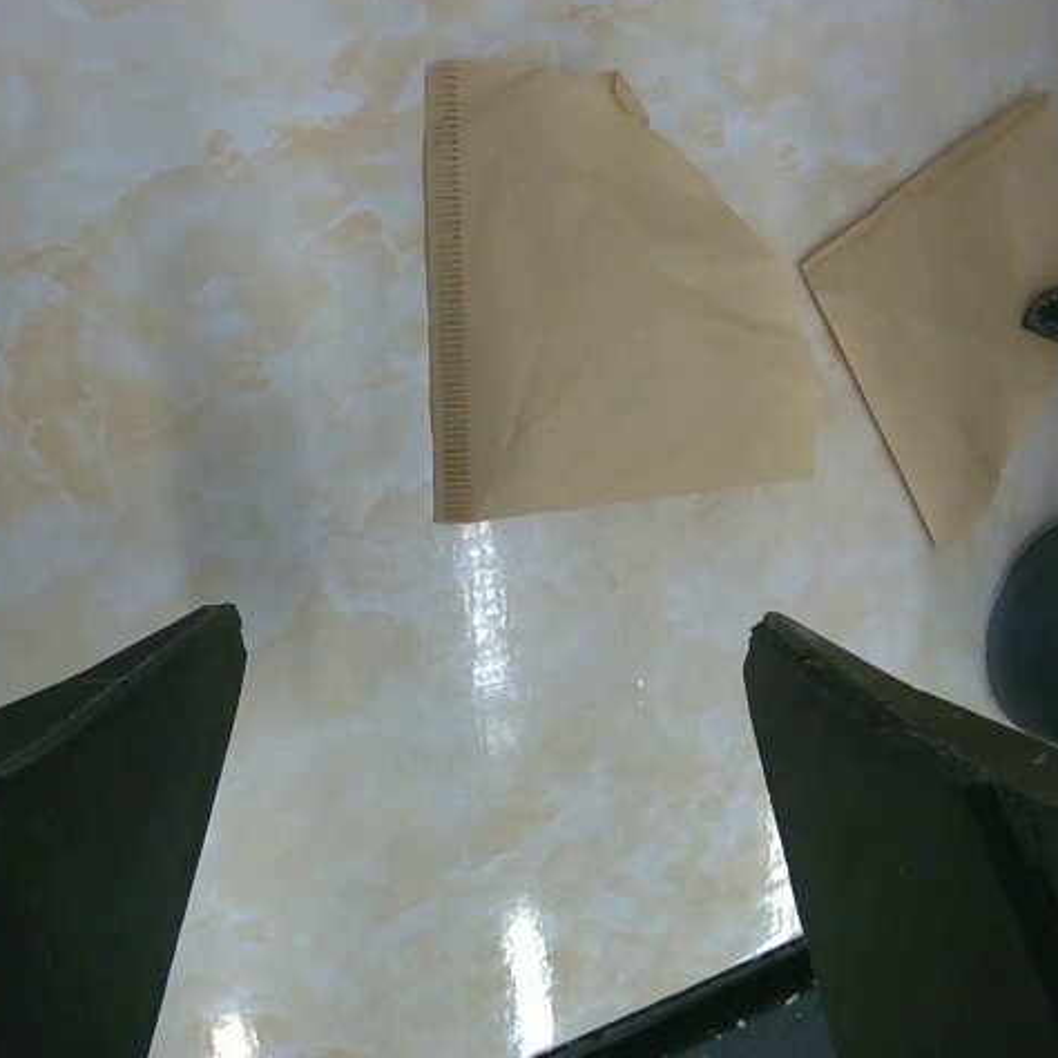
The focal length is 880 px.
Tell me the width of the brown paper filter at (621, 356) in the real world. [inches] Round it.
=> 4 in
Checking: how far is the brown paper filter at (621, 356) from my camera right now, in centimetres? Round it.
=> 23 cm
